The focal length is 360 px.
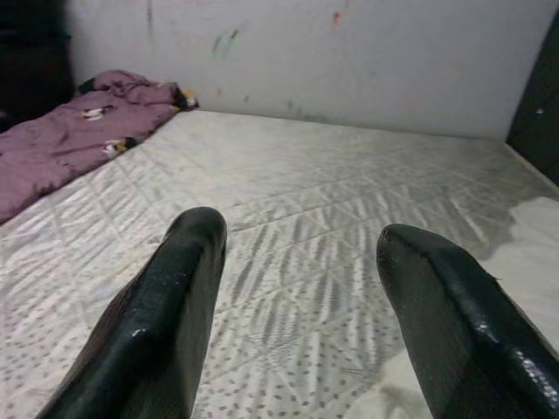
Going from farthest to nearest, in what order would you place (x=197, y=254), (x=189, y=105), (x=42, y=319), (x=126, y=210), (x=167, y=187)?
1. (x=189, y=105)
2. (x=167, y=187)
3. (x=126, y=210)
4. (x=42, y=319)
5. (x=197, y=254)

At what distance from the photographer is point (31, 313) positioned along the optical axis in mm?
540

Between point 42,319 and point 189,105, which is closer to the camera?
point 42,319

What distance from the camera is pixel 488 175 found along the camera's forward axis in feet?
3.533

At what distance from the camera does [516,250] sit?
51.3 cm

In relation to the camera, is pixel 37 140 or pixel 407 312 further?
pixel 37 140

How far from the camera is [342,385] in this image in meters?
0.461

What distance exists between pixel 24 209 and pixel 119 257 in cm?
31.0

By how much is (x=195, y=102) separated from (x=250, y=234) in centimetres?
96.2

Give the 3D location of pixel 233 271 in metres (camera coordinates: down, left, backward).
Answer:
(0.115, 0.083, -0.642)

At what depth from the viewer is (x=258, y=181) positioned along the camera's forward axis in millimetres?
959

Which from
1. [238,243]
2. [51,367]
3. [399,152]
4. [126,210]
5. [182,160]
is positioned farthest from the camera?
[399,152]

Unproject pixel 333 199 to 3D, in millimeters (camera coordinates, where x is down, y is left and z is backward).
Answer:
(-22, -134, -892)

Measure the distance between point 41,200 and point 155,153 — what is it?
35.3 centimetres

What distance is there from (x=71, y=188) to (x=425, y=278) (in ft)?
3.210

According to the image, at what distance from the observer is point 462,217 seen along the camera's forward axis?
85.0 centimetres

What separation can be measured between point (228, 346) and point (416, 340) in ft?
1.532

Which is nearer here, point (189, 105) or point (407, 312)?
point (407, 312)

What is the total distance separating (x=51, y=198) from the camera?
2.745 ft

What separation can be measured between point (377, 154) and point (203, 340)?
1171 millimetres

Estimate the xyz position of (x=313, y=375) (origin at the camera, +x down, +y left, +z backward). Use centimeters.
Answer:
(22.3, -4.5, -47.1)

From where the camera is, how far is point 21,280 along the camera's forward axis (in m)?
0.601

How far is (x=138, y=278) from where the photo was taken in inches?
2.63
